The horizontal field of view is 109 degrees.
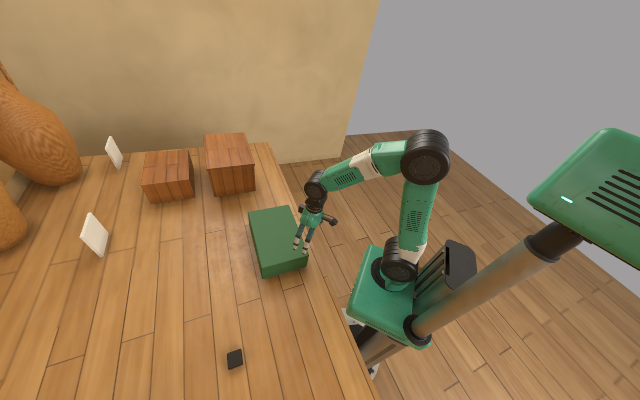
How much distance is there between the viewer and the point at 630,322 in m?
2.018

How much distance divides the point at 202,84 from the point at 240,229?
1503 millimetres

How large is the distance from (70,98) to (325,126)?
2148 mm

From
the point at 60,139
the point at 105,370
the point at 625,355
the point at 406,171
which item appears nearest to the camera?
the point at 406,171

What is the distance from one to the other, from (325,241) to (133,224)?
1439 millimetres

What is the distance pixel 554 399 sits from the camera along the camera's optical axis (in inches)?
60.01

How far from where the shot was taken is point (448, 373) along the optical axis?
1.537 metres

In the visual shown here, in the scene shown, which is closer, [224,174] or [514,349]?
[224,174]

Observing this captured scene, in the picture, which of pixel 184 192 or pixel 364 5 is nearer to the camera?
pixel 184 192

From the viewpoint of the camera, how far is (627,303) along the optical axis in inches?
84.86

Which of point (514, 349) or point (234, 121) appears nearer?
point (514, 349)

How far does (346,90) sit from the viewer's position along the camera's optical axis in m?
2.462

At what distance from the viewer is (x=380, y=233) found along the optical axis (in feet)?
7.540

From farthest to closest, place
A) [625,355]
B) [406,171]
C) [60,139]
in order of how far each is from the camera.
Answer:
[625,355]
[60,139]
[406,171]

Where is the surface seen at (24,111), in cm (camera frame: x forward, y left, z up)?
(91.1, 117.7, 35.2)

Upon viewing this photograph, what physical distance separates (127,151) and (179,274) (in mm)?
1805

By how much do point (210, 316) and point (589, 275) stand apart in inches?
137.48

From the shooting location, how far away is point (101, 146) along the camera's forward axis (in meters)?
1.967

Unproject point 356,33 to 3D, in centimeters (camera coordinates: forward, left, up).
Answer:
(209.4, -33.4, 152.4)

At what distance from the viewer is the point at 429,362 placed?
1566mm

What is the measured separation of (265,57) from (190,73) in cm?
62.0

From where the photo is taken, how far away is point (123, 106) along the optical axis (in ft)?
5.993

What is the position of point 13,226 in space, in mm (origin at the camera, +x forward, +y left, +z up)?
(865, 1158, -100)
